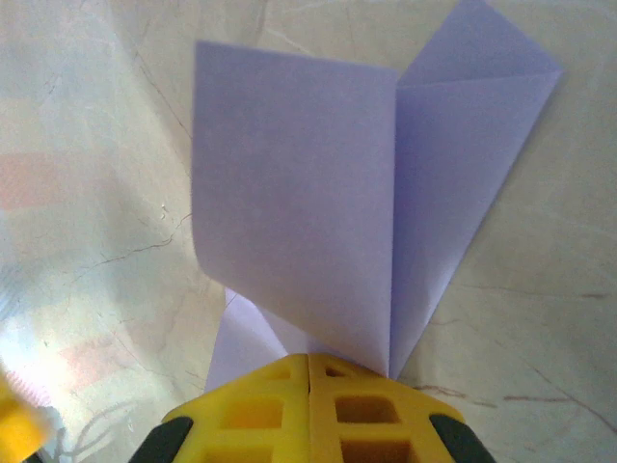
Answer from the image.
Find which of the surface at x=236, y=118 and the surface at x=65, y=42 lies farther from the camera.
The surface at x=65, y=42.

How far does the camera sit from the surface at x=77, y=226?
182 mm.

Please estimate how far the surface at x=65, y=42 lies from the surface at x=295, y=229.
133 mm.

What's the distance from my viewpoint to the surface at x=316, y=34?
73 mm.

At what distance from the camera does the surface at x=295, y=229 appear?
85 mm.

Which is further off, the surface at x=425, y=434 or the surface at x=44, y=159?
The surface at x=44, y=159.

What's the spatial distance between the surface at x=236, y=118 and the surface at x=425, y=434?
76 mm.

